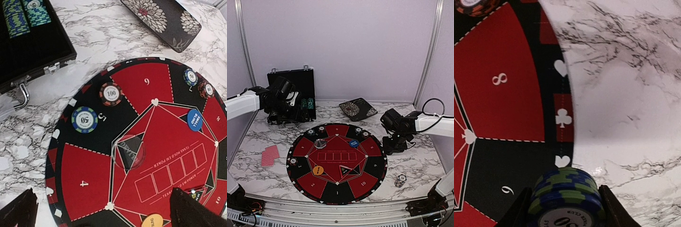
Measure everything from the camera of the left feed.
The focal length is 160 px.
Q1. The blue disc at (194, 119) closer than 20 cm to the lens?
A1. no

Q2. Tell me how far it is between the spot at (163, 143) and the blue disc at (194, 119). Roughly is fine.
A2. Close to 10 cm.

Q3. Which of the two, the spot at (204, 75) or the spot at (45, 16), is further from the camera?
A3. The spot at (204, 75) is deeper.

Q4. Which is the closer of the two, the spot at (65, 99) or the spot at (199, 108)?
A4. That's the spot at (65, 99).

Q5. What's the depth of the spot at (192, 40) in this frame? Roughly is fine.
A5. That's 35 cm.

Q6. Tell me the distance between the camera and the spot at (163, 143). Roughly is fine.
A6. Roughly 29 cm from the viewpoint.

